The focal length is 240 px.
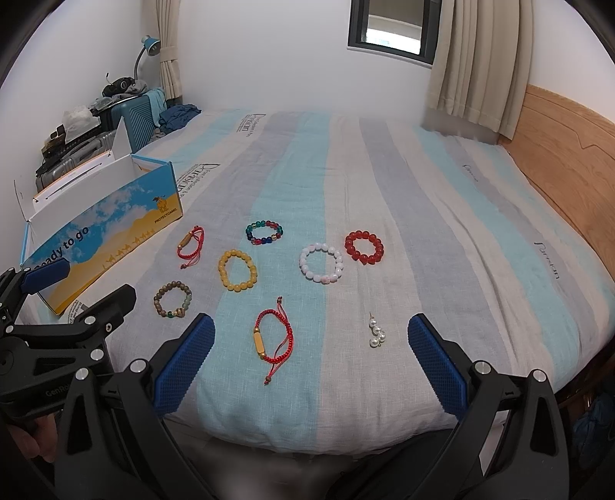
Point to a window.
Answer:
[391, 27]

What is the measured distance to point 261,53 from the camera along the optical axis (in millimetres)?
924

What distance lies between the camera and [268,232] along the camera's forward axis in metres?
0.417

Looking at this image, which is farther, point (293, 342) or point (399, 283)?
point (399, 283)

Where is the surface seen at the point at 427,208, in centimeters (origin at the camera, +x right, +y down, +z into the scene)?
(28.1, -10.4, 53.5)

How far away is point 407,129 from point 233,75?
1.011 meters

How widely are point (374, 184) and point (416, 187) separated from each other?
13.4cm

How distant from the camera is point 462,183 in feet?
2.377

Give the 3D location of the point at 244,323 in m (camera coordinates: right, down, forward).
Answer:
(-0.089, 0.093, 0.284)

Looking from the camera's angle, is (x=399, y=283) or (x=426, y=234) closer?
(x=399, y=283)

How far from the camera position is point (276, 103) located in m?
1.126

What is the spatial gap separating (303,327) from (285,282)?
77 millimetres

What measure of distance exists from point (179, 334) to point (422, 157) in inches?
39.33

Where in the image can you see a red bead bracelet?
(363,247)

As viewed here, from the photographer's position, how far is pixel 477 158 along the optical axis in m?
0.954

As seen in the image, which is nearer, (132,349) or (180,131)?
(132,349)

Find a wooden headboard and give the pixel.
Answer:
(568,153)

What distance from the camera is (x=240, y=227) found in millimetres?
422

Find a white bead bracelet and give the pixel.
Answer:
(321, 262)

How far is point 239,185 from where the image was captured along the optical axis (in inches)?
21.83

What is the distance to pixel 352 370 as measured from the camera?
0.809 ft
